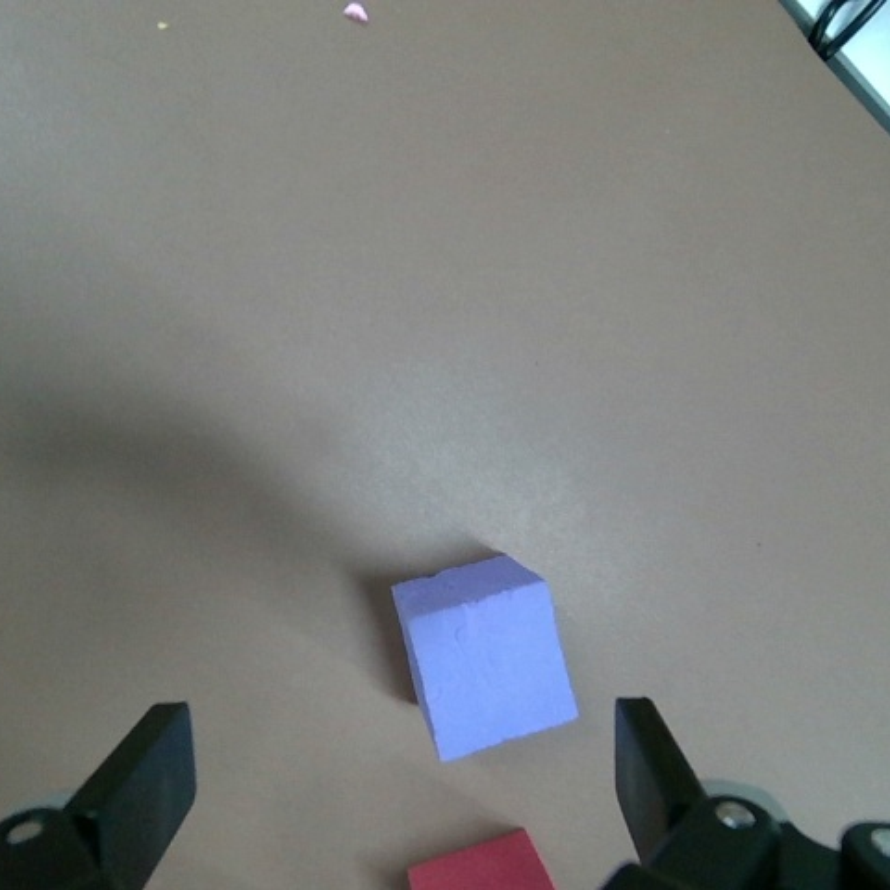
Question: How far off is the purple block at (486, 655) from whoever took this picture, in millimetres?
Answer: 284 mm from the camera.

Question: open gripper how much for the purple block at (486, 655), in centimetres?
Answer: It's about 6.1 cm across.

